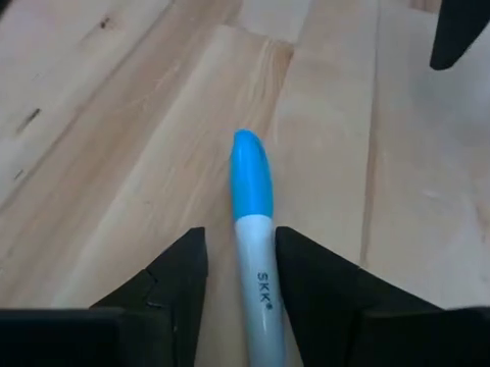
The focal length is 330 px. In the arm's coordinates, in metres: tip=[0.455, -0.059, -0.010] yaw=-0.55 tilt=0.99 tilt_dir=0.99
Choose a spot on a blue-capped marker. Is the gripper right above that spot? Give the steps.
Blue-capped marker: at (251, 218)
Where the gripper would land: (242, 244)
Gap right in the picture ≈ 0.001 m
Gap up in the picture ≈ 0.002 m
Picture right, in the arm's axes = (cos(yaw), sin(yaw)) = (cos(-0.55), sin(-0.55)) = (0.853, -0.523)
Picture up, in the arm's axes = (-sin(yaw), cos(yaw)) = (0.523, 0.853)
Move = gap right · picture right + gap up · picture up = 0.001 · (0.853, -0.523) + 0.002 · (0.523, 0.853) = (0.002, 0.001) m
Target = tip + move = (0.455, -0.059) + (0.002, 0.001) = (0.457, -0.058) m
Length of the move = √(0.002² + 0.001²) = 0.002 m
Lined up (within 0.02 m)? 0.002 < 0.02, so yes
